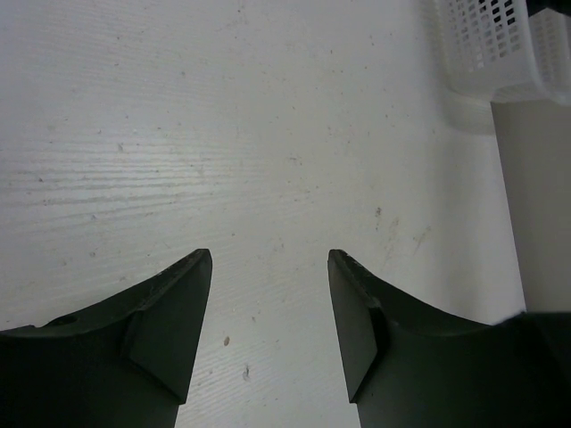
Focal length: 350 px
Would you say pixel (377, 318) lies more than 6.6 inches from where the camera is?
No
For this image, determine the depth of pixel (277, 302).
10.1 inches
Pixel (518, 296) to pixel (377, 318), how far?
25.2 inches
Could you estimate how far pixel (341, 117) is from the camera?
12.8 inches
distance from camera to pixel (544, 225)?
23.3 inches
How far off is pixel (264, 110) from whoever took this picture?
10.5 inches
